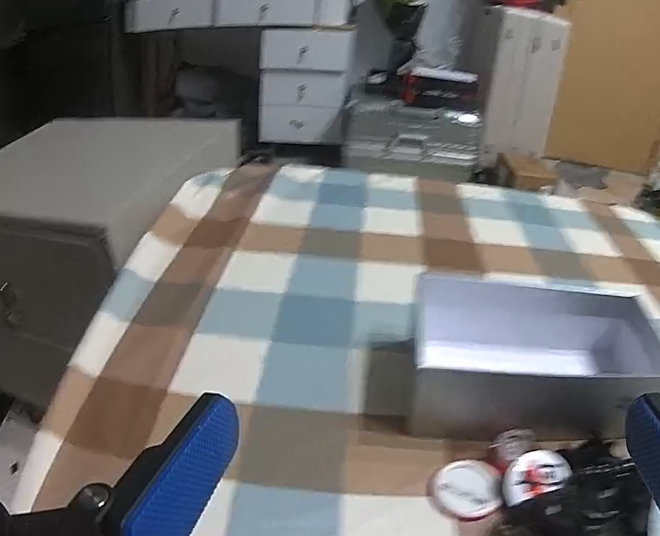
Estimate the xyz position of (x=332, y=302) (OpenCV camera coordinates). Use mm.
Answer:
(2, 30, 399)

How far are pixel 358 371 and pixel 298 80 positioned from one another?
1.59m

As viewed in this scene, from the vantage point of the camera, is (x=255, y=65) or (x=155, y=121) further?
(x=255, y=65)

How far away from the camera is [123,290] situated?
39.3cm

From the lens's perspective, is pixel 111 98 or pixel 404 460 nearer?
pixel 404 460

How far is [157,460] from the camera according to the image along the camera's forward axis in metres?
0.08

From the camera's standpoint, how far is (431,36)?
1932 mm

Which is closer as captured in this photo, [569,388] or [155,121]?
[569,388]

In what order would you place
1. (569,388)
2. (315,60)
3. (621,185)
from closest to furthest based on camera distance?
(569,388) → (315,60) → (621,185)

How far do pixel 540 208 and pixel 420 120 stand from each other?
97.3 cm

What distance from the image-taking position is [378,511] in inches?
9.18

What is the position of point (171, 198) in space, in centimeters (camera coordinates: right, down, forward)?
(-19.6, -8.3, 53.0)

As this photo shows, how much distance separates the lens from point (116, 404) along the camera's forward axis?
29.2 cm

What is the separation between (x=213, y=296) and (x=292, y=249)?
4.22 inches

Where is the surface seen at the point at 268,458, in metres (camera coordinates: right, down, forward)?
(-0.042, 0.116, 0.265)

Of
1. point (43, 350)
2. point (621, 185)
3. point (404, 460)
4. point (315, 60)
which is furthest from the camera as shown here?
point (621, 185)

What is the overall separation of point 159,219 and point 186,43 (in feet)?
6.33

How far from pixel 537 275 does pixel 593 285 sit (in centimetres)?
6.6

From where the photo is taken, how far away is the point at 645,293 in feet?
1.37

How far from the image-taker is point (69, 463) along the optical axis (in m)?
0.24

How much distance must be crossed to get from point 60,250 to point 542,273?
0.52 metres

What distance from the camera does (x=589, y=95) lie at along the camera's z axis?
196.2 cm

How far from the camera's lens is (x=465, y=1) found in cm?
181.4
